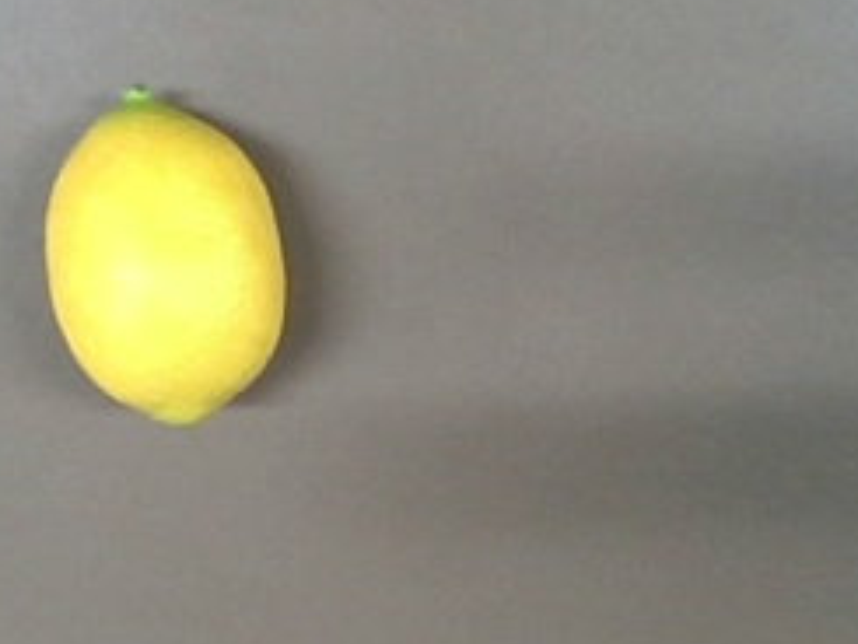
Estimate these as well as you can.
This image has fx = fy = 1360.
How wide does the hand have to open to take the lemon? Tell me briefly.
I'd say 7.6cm.
